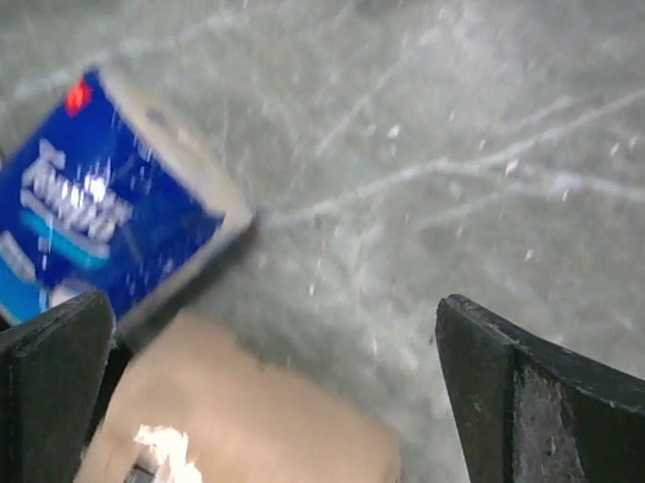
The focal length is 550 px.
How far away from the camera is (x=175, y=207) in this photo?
0.245 metres

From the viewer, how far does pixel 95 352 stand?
0.132 meters

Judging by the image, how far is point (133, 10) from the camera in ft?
1.157

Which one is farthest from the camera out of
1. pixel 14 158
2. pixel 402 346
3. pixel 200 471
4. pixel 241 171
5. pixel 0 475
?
pixel 241 171

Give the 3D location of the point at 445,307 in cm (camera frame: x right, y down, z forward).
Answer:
(3.2, 1.7, 14.5)

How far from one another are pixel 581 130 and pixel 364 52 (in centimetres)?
12.7

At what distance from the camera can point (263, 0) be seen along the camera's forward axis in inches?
13.23

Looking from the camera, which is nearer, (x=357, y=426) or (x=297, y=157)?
(x=357, y=426)

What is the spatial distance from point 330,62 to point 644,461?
0.962 feet

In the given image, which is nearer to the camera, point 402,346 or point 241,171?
point 402,346

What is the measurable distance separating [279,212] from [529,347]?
0.237 metres

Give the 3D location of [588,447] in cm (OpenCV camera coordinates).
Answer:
(3.7, 2.9, 7.9)

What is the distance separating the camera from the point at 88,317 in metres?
0.127

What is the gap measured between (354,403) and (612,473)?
0.821ft

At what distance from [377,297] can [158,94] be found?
188 millimetres

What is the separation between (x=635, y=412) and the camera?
0.070 metres

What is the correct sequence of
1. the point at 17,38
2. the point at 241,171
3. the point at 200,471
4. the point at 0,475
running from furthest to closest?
the point at 17,38 → the point at 241,171 → the point at 200,471 → the point at 0,475

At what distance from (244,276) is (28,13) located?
0.794ft

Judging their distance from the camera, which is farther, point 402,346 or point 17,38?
point 17,38

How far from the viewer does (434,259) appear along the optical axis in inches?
12.22

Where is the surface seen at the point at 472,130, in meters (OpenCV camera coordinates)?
(0.083, -0.062, 0.310)

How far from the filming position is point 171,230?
250 millimetres

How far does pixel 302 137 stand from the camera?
1.075 feet
